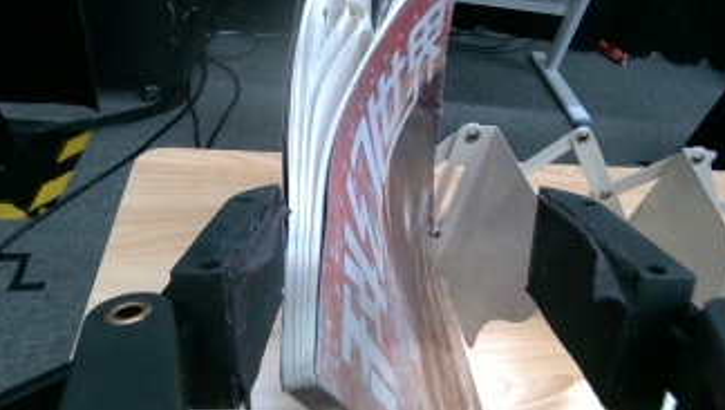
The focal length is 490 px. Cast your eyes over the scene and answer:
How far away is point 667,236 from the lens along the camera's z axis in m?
0.313

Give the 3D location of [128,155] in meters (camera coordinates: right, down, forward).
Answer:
(-0.617, -0.130, 1.268)

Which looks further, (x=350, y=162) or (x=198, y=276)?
(x=350, y=162)

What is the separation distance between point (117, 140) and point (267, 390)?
119.7 cm

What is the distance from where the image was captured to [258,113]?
147.0 cm

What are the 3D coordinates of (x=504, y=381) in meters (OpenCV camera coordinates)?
(0.101, 0.125, 0.345)

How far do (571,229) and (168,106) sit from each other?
58.74 inches

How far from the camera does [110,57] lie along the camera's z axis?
1357 mm

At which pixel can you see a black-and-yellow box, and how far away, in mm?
[12,162], 1175 mm

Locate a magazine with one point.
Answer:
(381, 263)

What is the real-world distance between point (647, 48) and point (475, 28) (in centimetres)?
85.6

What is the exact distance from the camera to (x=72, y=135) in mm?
1276

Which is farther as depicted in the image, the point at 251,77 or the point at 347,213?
the point at 251,77

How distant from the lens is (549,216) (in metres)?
0.093

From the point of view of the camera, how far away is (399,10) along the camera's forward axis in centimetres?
17.0

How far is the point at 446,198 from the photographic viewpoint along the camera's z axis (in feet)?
1.137

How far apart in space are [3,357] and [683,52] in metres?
2.837

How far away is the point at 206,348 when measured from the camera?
73mm
